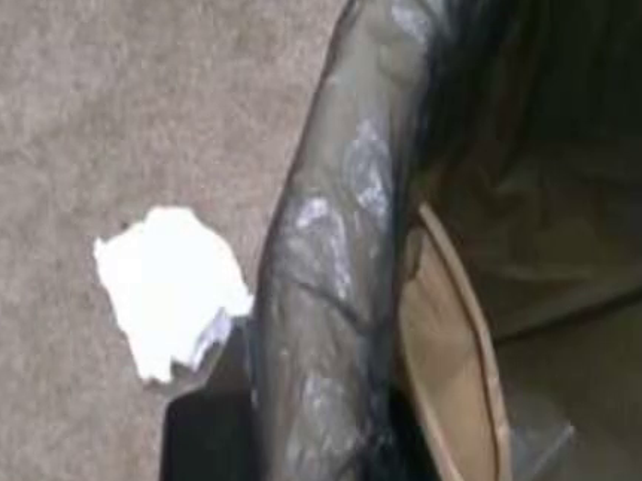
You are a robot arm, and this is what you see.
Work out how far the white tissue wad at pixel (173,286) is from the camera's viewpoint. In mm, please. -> 503 mm or so.
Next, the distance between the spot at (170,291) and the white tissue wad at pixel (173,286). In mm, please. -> approx 3 mm
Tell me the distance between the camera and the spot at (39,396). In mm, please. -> Estimated at 471 mm.
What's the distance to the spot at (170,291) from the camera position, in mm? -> It's 502 mm away.
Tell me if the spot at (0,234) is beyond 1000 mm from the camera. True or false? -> False.
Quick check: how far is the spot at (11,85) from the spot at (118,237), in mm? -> approx 161 mm
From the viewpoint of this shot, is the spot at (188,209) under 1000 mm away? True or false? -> True.
